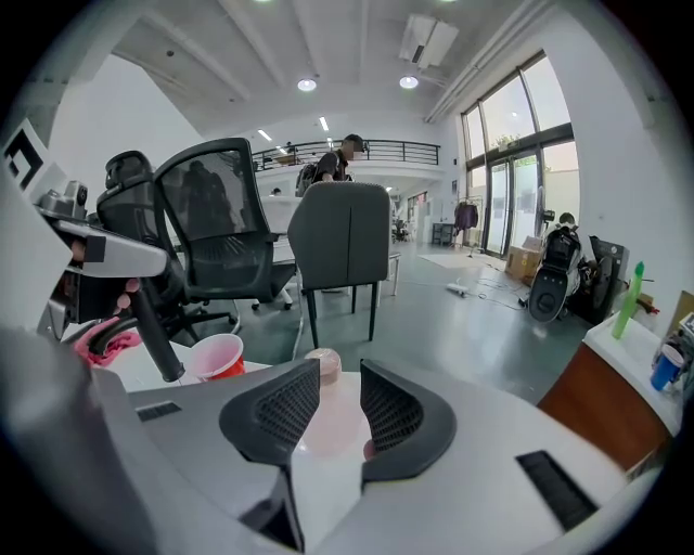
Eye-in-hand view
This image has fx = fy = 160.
[INFO] lens-to-point at (x=396, y=198) distance (m): 4.89
[INFO] depth of the point at (x=447, y=216) (m): 4.10
[INFO] the point at (x=492, y=214) ↔ the point at (x=462, y=203) distance (m): 0.81
[INFO] the point at (x=480, y=250) camera range (m): 3.23
[INFO] the point at (x=492, y=214) distance to camera (m): 2.87
[INFO] the point at (x=207, y=247)/the point at (x=462, y=203) closer to camera: point at (x=207, y=247)
[INFO] direct distance the point at (x=207, y=247)–the point at (x=447, y=216) (m): 5.24
[INFO] the point at (x=355, y=265) camera depth (m): 0.66
